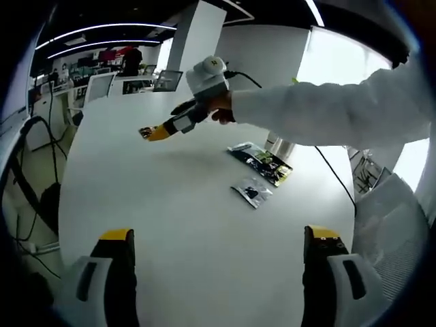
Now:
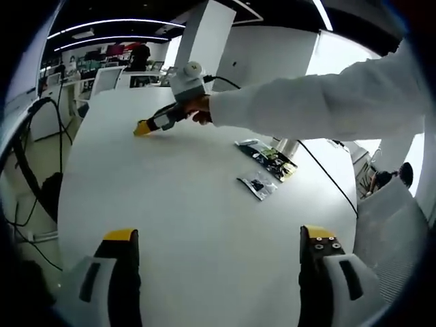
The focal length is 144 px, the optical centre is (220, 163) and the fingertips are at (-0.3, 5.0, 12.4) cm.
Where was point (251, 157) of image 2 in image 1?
[245, 162]
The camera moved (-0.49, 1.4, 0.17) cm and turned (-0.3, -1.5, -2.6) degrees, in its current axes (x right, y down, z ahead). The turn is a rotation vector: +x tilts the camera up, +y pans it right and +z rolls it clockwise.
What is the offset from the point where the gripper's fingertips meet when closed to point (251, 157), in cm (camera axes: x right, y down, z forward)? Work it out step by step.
In image 1: (245, 162)
Lens distortion: small
Corrected for the turn = (245, 162) rotated by (0.3, 1.5, 2.6) degrees = (249, 162)
Parallax in y = 162 - 157 = 5 px, too small to triangulate
Depth ≈ 33.9 cm
Right of the camera ≈ 7.4 cm
Down from the camera ≈ -1.7 cm
Offset = (right, down, depth) - fingertips = (7.4, -1.7, 33.9) - (-0.3, 5.0, 12.4) = (7.7, -6.7, 21.5) cm
Would closing now pinch that exact spot? no
